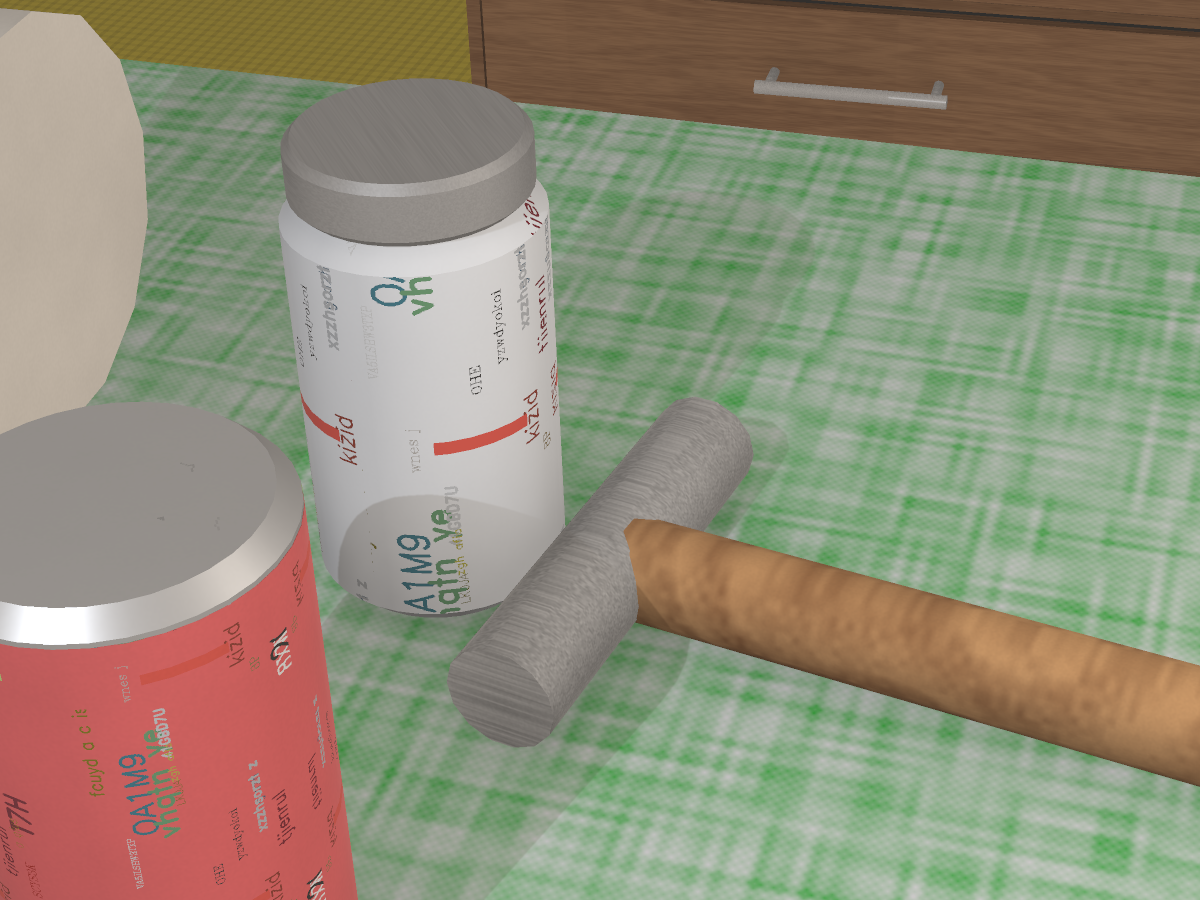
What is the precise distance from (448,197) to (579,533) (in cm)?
9.2

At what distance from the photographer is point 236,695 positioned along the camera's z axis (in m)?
0.352

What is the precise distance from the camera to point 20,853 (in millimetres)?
366

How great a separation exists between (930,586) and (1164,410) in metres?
0.104

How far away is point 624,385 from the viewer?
0.607 metres

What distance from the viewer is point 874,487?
563 millimetres

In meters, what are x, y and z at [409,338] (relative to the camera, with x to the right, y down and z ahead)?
(-0.041, -0.024, 0.473)

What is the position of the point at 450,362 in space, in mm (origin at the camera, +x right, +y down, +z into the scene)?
(-33, -19, 478)

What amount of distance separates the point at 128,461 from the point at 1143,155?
1.446m

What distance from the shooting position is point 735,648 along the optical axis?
1.644 ft

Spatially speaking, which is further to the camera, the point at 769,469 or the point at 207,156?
the point at 207,156

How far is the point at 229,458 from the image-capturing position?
36.8cm

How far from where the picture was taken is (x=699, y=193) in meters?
0.699

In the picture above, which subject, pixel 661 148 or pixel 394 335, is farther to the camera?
pixel 661 148

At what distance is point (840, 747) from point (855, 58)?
1.302 m

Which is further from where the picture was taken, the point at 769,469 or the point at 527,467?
the point at 769,469

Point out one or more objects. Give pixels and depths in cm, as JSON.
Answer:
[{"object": "hammer", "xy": [796, 620], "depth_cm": 48.8}]

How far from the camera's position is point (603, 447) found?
582 mm
